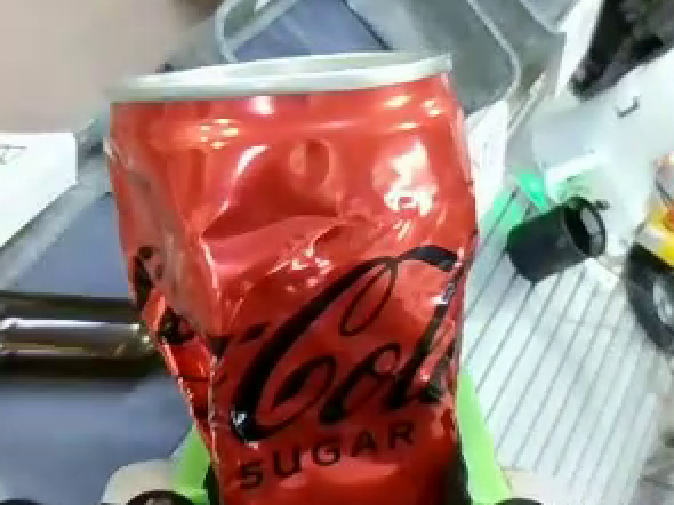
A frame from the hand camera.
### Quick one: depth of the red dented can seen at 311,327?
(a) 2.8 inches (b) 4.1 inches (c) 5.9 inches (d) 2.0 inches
b

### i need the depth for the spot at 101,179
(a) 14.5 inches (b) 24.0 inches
b

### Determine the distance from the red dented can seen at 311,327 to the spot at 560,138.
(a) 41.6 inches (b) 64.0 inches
a

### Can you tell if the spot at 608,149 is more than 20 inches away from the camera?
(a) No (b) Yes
b

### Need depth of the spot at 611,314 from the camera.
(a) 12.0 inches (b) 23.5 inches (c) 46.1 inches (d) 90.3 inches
c

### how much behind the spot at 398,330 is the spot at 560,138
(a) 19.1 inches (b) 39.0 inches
b

